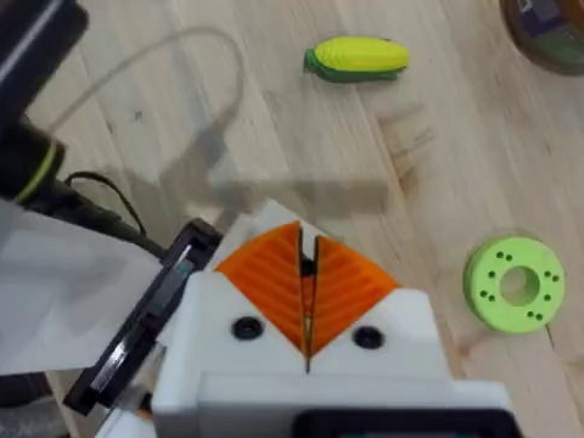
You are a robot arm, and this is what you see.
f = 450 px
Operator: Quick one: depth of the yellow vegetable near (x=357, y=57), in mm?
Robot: 369 mm
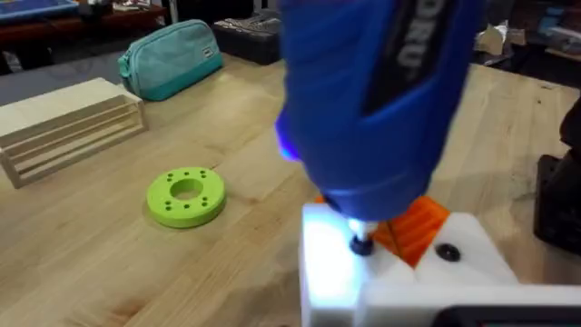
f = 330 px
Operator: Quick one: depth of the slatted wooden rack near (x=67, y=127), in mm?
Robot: 440 mm
